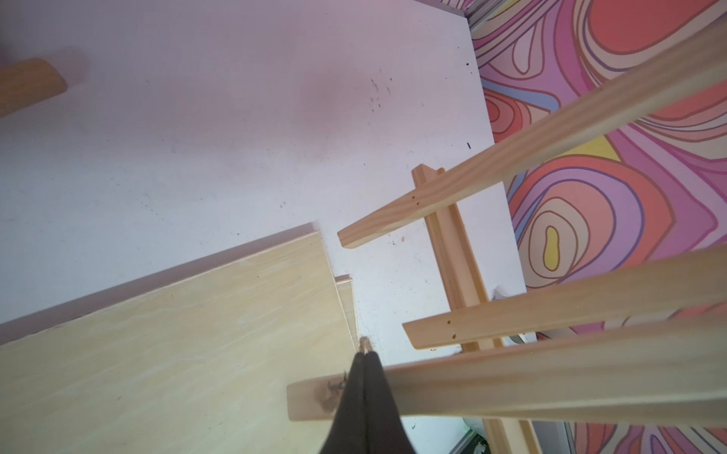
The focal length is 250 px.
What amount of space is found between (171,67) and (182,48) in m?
0.02

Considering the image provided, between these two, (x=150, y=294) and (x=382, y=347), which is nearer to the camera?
(x=150, y=294)

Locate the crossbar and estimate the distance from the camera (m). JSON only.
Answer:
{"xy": [456, 251], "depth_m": 0.155}

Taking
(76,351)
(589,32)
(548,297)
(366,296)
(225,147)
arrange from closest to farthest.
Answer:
(548,297) → (76,351) → (225,147) → (366,296) → (589,32)

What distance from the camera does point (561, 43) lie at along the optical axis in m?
0.48

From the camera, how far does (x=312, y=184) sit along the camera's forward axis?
1.048ft

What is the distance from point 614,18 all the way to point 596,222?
0.32 m

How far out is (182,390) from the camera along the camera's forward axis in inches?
8.58

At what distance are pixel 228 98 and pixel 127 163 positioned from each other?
113 mm

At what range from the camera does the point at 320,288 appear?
294 mm

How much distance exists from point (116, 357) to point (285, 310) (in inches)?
5.19

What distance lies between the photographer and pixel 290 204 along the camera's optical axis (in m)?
0.30

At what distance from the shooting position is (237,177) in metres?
0.27

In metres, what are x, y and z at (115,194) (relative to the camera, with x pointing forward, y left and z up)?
(0.220, 0.217, 0.024)

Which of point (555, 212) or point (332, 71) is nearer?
point (332, 71)

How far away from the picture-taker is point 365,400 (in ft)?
0.23

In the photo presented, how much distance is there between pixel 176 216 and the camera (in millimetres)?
241

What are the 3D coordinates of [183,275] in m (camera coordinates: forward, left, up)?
(0.239, 0.172, -0.046)
